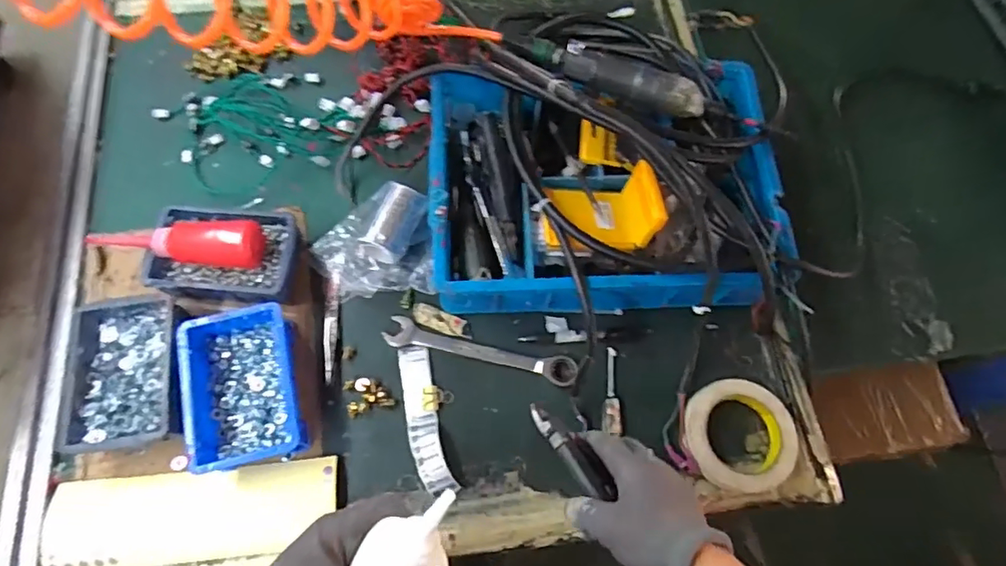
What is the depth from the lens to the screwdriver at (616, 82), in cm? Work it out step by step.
Edges: (503, 38), (704, 106)
Physical size across the view ≈ 22.7 cm
Apparent size = √((704 − 503)² + (106 − 38)²) = 212 px
Focal length ≈ 550 px
Distance from the camera = focal length × physical size / apparent size = 550 × 22.7 / 212 = 58.9 cm
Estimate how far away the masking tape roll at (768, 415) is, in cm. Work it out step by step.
Edges: (681, 437), (798, 437)
Physical size across the view ≈ 11.9 cm
Apparent size = 798 − 681 = 117 px
Distance from the camera = focal length × physical size / apparent size = 550 × 11.9 / 117 = 55.9 cm
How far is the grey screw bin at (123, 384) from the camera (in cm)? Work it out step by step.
Edges: (116, 299), (115, 449)
Physical size across the view ≈ 14.9 cm
Apparent size = √((116 − 115)² + (449 − 299)²) = 150 px
Distance from the camera = focal length × physical size / apparent size = 550 × 14.9 / 150 = 54.6 cm
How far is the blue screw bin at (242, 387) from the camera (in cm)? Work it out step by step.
Edges: (224, 312), (250, 464)
Physical size across the view ≈ 15.2 cm
Apparent size = √((250 − 224)² + (464 − 312)²) = 154 px
Distance from the camera = focal length × physical size / apparent size = 550 × 15.2 / 154 = 54.3 cm
